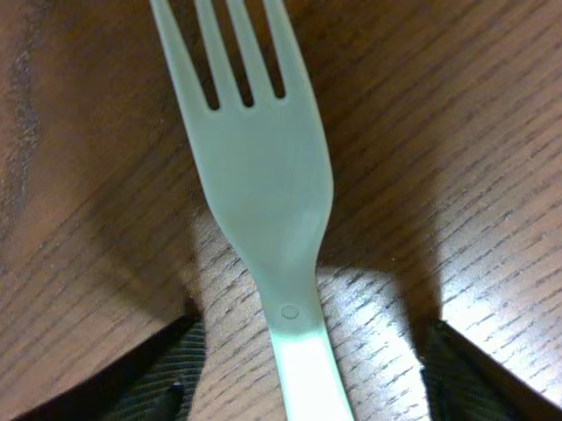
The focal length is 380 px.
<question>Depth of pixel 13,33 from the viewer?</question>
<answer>The z-distance from the camera to pixel 13,33 is 7.3 centimetres.</answer>
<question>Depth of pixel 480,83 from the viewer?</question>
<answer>The z-distance from the camera to pixel 480,83 is 6.7 centimetres.</answer>
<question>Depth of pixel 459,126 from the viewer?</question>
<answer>The z-distance from the camera to pixel 459,126 is 7.1 centimetres.</answer>
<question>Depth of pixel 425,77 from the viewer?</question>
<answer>The z-distance from the camera to pixel 425,77 is 6.8 centimetres.</answer>
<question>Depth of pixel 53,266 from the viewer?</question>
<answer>The z-distance from the camera to pixel 53,266 is 9.4 centimetres.</answer>
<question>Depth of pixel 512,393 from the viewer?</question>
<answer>The z-distance from the camera to pixel 512,393 is 5.9 centimetres.</answer>
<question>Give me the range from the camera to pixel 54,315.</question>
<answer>Along the camera's viewing axis, pixel 54,315 is 10.0 centimetres out.</answer>
